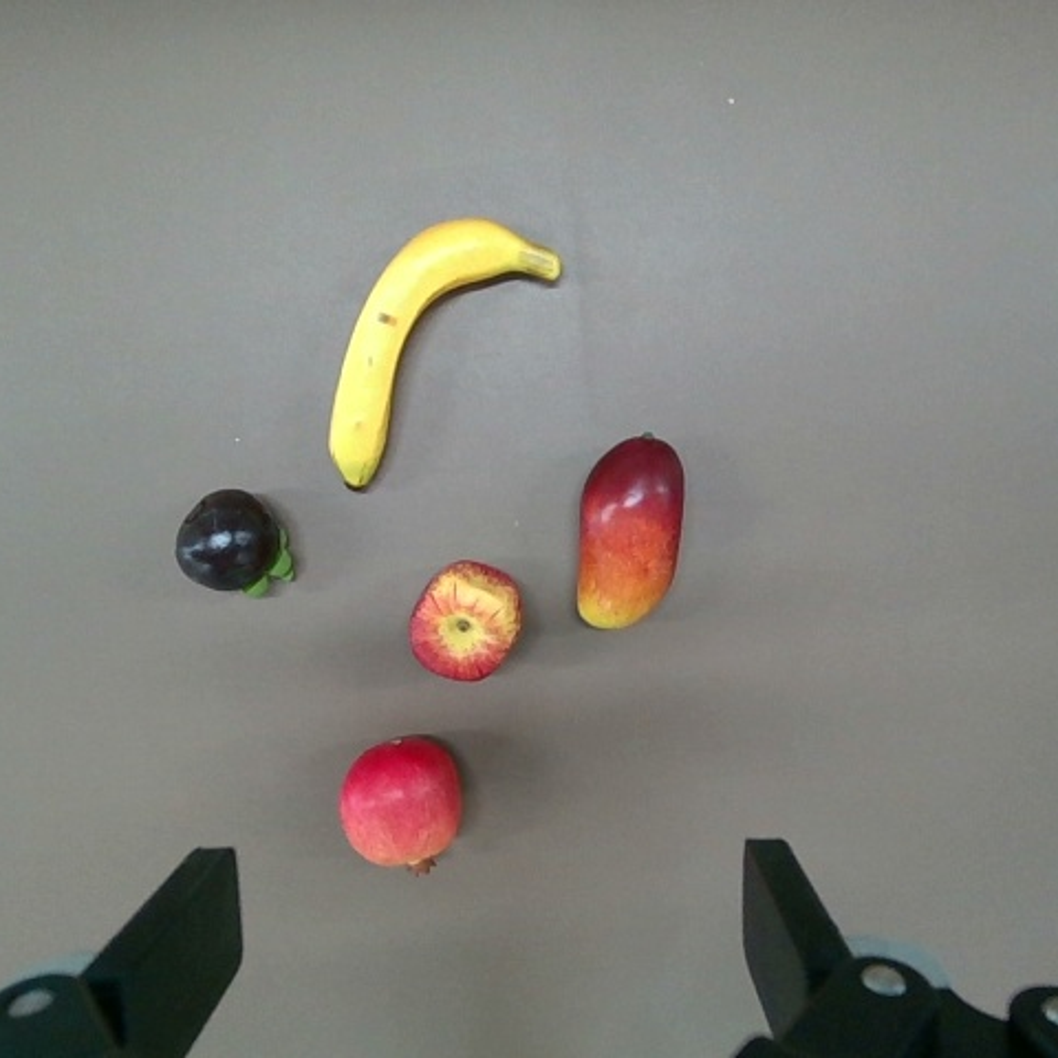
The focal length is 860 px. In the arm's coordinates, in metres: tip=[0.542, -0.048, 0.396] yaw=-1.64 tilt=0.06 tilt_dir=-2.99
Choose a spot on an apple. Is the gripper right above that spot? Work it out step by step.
Apple: pixel (466, 622)
Where the gripper would land: (527, 544)
Error right in the picture: about -0.037 m
Error up in the picture: about -0.037 m
Picture right, in the arm's axes = (cos(yaw), sin(yaw)) = (cos(-1.64), sin(-1.64)) = (-0.069, -0.998)
Picture up, in the arm's axes = (-sin(yaw), cos(yaw)) = (0.998, -0.069)
Move = error right * picture right + error up * picture up = -0.037 * (-0.069, -0.998) + (-0.037) * (0.998, -0.069) = (-0.034, 0.039) m
Goal = tip + move = (0.542, -0.048) + (-0.034, 0.039) = (0.508, -0.009) m
Length of the move = sqrt((-0.034)^2 + 0.039^2) = 0.052 m
Lined up (within 0.02 m)? 0.052 >= 0.02, so no
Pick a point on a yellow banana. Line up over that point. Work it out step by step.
Yellow banana: pixel (397, 331)
Where the gripper would land: (527, 544)
Error right in the picture: about -0.074 m
Error up in the picture: about 0.136 m
Picture right, in the arm's axes = (cos(yaw), sin(yaw)) = (cos(-1.64), sin(-1.64)) = (-0.069, -0.998)
Picture up, in the arm's axes = (-sin(yaw), cos(yaw)) = (0.998, -0.069)
Move = error right * picture right + error up * picture up = -0.074 * (-0.069, -0.998) + 0.136 * (0.998, -0.069) = (0.141, 0.064) m
Goal = tip + move = (0.542, -0.048) + (0.141, 0.064) = (0.683, 0.016) m
Length of the move = sqrt(0.141^2 + 0.064^2) = 0.155 m
Lined up before the move (within 0.02 m)? 0.155 >= 0.02, so no
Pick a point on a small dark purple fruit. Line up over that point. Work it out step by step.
Small dark purple fruit: pixel (230, 541)
Where the gripper would land: (527, 544)
Error right in the picture: about -0.176 m
Error up in the picture: about 0.015 m
Picture right, in the arm's axes = (cos(yaw), sin(yaw)) = (cos(-1.64), sin(-1.64)) = (-0.069, -0.998)
Picture up, in the arm's axes = (-sin(yaw), cos(yaw)) = (0.998, -0.069)
Move = error right * picture right + error up * picture up = -0.176 * (-0.069, -0.998) + 0.015 * (0.998, -0.069) = (0.027, 0.175) m
Goal = tip + move = (0.542, -0.048) + (0.027, 0.175) = (0.569, 0.127) m
Length of the move = sqrt(0.027^2 + 0.175^2) = 0.177 m
Lined up before the move (within 0.02 m)? 0.177 >= 0.02, so no
